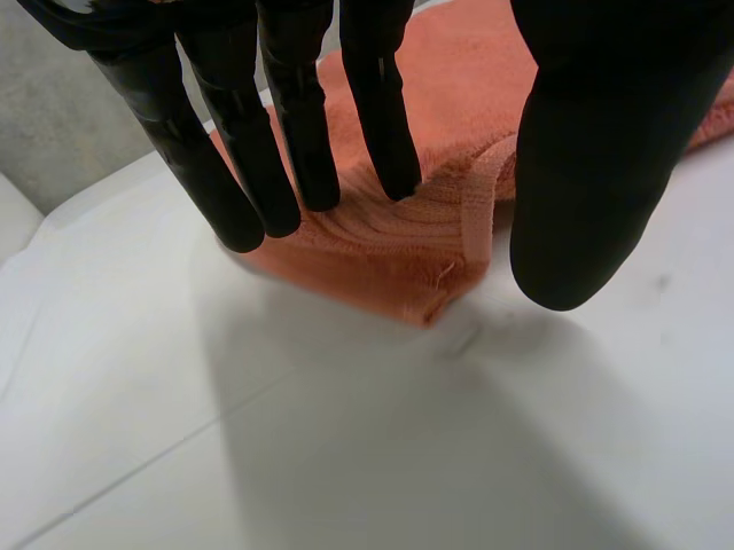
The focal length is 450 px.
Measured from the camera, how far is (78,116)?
1.782 feet

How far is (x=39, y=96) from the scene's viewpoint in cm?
52.1

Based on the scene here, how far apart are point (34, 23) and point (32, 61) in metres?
0.040

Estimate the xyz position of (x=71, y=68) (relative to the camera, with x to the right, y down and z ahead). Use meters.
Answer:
(-0.347, -0.247, 0.522)

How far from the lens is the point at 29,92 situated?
1.694 feet

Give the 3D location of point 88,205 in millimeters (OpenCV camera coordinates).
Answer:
(-314, -82, 502)

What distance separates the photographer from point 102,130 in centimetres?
55.8

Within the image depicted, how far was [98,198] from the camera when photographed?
508mm

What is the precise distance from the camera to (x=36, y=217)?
54.7 cm

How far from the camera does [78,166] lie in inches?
22.22

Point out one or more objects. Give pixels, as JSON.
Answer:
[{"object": "cloth", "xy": [390, 245]}]

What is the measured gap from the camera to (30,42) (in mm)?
499
